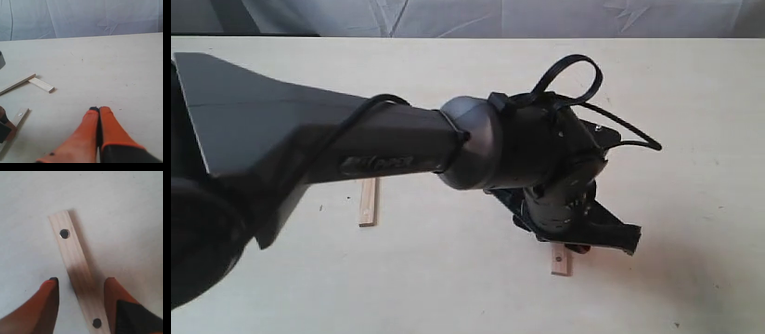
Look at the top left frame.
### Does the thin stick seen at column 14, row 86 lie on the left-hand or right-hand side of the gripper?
Left

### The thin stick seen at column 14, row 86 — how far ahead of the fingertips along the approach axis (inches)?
11.5 in

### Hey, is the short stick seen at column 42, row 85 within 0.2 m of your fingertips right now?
No

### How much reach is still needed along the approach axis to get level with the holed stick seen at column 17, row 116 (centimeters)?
20.0 cm

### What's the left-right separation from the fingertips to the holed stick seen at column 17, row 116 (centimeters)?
16.9 cm to the left

